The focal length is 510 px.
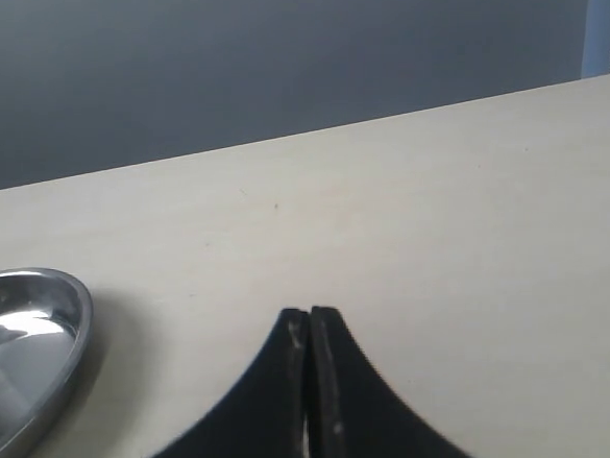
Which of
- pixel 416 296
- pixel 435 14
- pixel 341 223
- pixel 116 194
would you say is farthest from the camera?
pixel 435 14

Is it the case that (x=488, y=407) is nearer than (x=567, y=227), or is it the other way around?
(x=488, y=407)

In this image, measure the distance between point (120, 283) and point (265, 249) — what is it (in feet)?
0.42

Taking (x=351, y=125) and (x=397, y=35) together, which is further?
(x=397, y=35)

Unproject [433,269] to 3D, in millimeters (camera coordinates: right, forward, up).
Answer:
(95, 380, -30)

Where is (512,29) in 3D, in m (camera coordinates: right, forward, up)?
(0.340, 0.830, 0.326)

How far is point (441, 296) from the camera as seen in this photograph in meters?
0.36

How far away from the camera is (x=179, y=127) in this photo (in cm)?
94.5

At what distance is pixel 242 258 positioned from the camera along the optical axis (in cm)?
44.5

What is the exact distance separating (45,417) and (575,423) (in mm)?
294

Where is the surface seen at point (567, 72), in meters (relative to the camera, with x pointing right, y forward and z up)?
(0.449, 0.869, 0.268)

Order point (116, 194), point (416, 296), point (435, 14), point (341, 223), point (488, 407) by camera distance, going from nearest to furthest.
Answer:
point (488, 407) < point (416, 296) < point (341, 223) < point (116, 194) < point (435, 14)

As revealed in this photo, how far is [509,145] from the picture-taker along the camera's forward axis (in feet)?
1.65

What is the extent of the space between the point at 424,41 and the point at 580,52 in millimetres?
259

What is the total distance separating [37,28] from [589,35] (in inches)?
34.65

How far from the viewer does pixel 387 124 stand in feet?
1.98

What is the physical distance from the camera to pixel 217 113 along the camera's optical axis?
3.038 ft

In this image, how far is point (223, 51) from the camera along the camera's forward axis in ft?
2.78

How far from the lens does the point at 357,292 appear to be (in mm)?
379

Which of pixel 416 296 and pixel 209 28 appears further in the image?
pixel 209 28

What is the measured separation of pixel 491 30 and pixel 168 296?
2.290 ft

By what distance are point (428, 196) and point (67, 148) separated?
76.0cm

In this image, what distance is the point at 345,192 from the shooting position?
495mm
